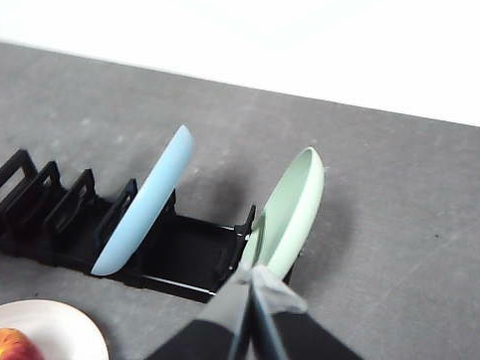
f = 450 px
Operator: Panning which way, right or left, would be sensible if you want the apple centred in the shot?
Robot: Left.
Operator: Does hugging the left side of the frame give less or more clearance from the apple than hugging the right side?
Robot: Less.
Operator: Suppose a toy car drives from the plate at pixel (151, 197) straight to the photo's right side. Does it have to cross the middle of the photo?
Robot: Yes.
